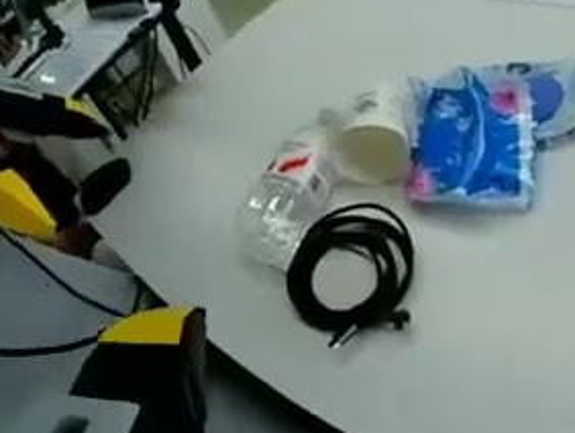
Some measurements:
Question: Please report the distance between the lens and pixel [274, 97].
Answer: approximately 572 millimetres

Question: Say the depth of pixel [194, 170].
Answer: approximately 544 millimetres

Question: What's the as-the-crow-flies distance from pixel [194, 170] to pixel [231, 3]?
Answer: approximately 3160 millimetres

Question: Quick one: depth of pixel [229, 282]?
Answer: approximately 408 millimetres

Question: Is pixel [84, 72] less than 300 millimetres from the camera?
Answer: no

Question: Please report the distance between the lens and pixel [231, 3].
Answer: approximately 3220 millimetres

